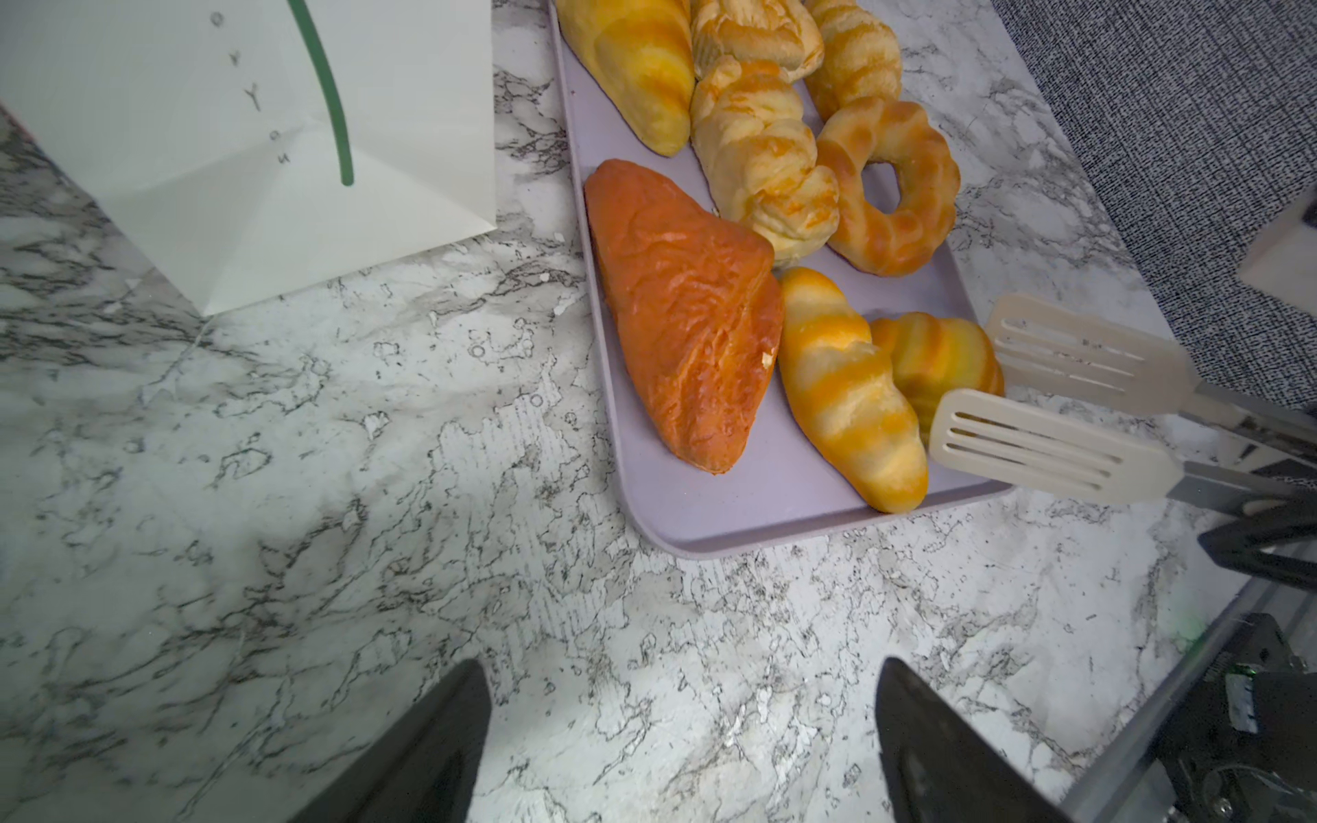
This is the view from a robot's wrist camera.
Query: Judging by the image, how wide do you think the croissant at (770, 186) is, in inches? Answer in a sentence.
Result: To grasp the croissant at (770, 186), the gripper must open about 2.3 inches.
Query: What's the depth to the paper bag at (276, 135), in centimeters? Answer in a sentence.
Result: From where the picture was taken, the paper bag at (276, 135) is about 13.2 centimeters away.
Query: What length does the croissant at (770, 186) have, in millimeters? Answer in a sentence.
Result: The estimated length of the croissant at (770, 186) is 110 millimeters.
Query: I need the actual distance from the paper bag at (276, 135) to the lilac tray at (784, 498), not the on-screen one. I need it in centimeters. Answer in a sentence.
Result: The real-world distance between the paper bag at (276, 135) and the lilac tray at (784, 498) is approximately 22.4 centimeters.
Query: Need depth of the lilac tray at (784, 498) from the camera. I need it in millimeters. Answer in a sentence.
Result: The lilac tray at (784, 498) sits 228 millimeters from the camera.
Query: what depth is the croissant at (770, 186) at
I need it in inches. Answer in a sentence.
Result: From the lens, the croissant at (770, 186) is about 9.6 inches away.
